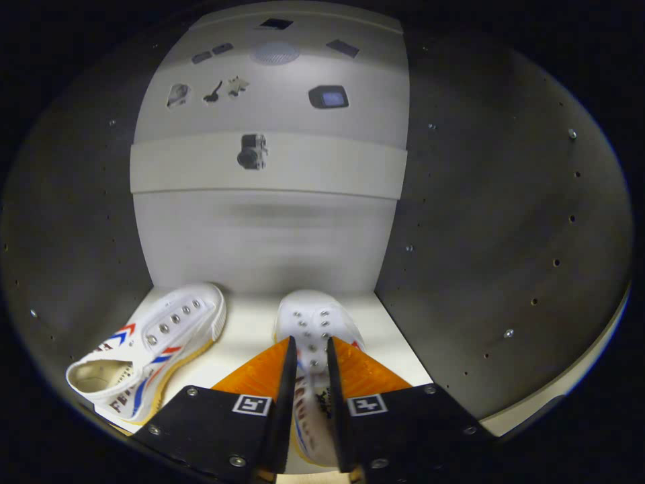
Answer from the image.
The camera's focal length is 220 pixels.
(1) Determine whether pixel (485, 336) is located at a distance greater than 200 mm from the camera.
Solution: Nope.
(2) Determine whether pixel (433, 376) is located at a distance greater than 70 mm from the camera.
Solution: Yep.
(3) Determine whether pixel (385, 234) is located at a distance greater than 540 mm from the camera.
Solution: Nope.
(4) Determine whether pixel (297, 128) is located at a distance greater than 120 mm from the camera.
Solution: Yep.
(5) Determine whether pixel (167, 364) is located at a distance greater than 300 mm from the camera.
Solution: Nope.
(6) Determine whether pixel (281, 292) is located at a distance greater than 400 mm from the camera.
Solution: Nope.
